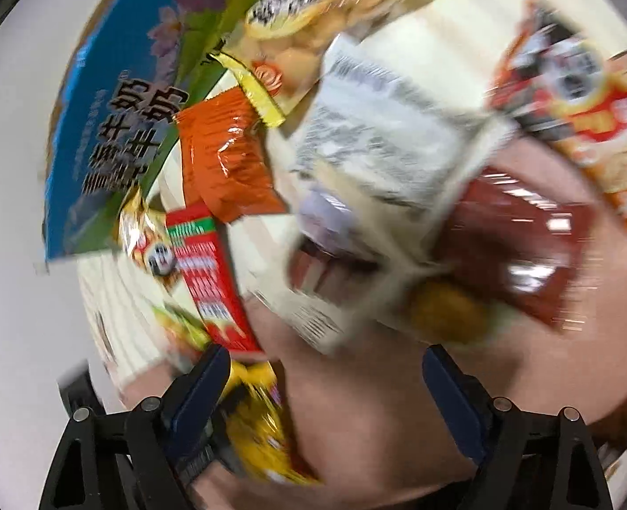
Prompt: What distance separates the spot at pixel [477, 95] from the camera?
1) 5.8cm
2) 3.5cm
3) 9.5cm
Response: 3)

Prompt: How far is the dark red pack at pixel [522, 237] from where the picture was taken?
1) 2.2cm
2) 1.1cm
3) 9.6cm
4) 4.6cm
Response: 3)

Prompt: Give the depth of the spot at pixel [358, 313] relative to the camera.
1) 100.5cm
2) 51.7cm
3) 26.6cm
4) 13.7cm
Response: 4)

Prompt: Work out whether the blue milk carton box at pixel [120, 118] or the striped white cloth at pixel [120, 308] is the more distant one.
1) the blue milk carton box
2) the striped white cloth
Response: 2)

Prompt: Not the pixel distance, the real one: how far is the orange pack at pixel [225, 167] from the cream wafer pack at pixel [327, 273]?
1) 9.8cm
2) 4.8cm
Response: 1)

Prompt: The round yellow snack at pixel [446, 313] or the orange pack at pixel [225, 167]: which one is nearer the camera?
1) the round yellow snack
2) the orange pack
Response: 1)

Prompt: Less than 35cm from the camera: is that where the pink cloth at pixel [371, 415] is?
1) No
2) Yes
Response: 2)

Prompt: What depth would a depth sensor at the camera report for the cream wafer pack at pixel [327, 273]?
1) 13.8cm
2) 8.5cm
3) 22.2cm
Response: 1)

